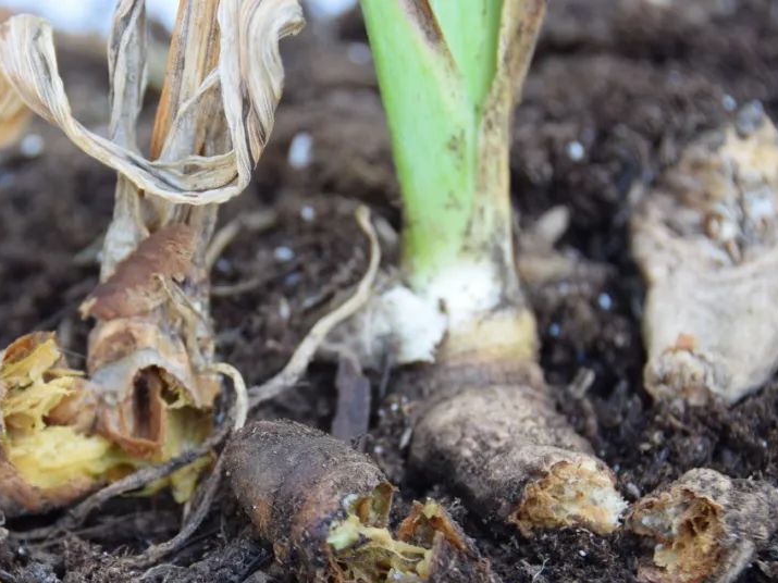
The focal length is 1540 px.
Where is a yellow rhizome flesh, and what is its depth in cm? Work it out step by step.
Pixel: (70, 442)
Edge pixels: (1, 399), (196, 479)
Span in the image = √((196 − 1)² + (479 − 399)²) = 211 px
Real span ≈ 3.7 cm
Depth = focal length × real span / span in the image = 1540 × 3.7 / 211 = 27.0 cm
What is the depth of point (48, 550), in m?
0.263
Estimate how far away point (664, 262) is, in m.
0.300
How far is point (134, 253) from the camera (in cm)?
27.0
